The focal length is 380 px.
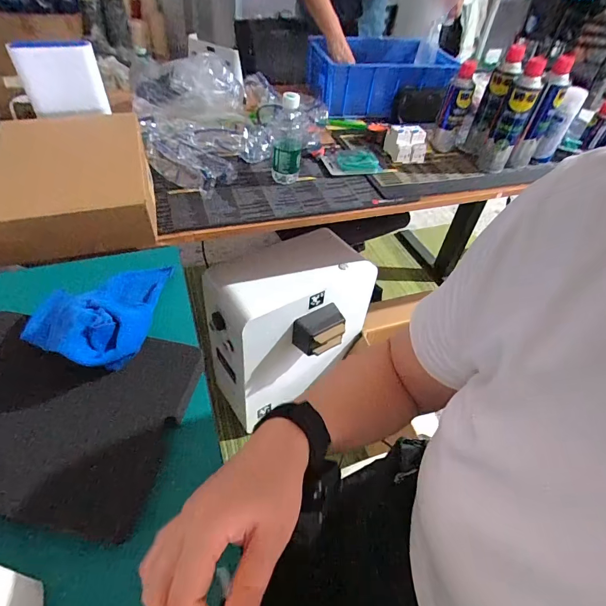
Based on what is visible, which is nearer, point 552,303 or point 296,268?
point 552,303

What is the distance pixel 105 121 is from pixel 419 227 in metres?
1.492

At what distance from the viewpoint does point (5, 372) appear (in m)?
0.406

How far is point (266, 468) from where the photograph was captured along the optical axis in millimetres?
264

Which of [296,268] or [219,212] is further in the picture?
[296,268]

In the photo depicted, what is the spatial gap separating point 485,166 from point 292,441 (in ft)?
2.949

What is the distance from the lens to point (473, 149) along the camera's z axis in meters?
0.980

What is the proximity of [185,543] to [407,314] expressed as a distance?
1086 mm

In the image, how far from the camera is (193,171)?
0.802 meters

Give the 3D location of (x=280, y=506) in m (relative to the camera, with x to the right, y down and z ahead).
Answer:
(-0.015, 0.135, 0.254)

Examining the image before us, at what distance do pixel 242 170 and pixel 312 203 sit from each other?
18.7 centimetres

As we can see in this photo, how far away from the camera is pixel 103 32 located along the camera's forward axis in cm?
214.2

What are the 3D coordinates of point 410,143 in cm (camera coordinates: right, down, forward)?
(26.1, -38.8, 93.3)

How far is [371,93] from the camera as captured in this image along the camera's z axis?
3.416 feet

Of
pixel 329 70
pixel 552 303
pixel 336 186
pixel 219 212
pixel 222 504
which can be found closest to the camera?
pixel 552 303

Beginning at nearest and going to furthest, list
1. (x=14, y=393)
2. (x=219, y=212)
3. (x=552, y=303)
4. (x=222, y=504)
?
(x=552, y=303) → (x=222, y=504) → (x=14, y=393) → (x=219, y=212)

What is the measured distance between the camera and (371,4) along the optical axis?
148.7cm

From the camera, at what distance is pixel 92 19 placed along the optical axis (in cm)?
207.4

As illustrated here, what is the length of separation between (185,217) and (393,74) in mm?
719

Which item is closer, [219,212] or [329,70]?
[219,212]

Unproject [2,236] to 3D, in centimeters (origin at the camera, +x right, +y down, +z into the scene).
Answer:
(-45.3, -10.1, 57.6)

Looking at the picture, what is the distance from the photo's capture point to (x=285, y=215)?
77.9cm

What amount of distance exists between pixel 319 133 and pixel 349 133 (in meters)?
0.102
